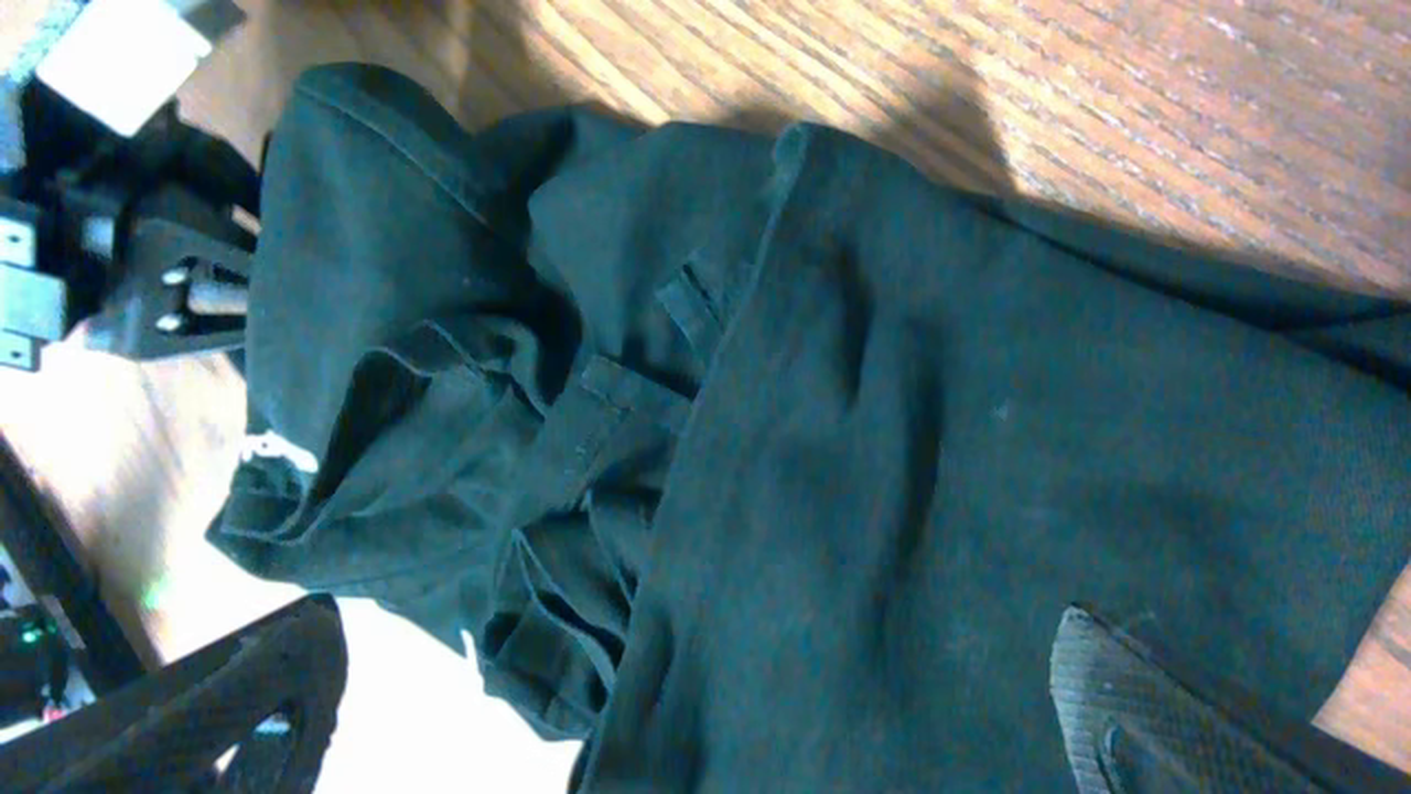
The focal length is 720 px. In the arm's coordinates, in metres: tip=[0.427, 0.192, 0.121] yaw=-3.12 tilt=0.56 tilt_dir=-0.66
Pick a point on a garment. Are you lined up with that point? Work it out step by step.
Garment: at (757, 411)
Spot straight below the gripper: (881, 490)
Error right in the image ≈ -0.034 m
Error up in the image ≈ 0.021 m
Image right, in the arm's axes = (cos(yaw), sin(yaw)) = (cos(-3.12), sin(-3.12)) = (-1.000, -0.022)
Image up, in the arm's axes = (-sin(yaw), cos(yaw)) = (0.022, -1.000)
Move = error right × image right + error up × image up = -0.034 × (-1.000, -0.022) + 0.021 × (0.022, -1.000) = (0.034, -0.020) m
Goal = tip + move = (0.427, 0.192) + (0.034, -0.020) = (0.461, 0.172) m
Length of the move = √(0.034² + (-0.020)²) = 0.039 m
Lined up (within 0.02 m)? 0.039 ≥ 0.02, so no
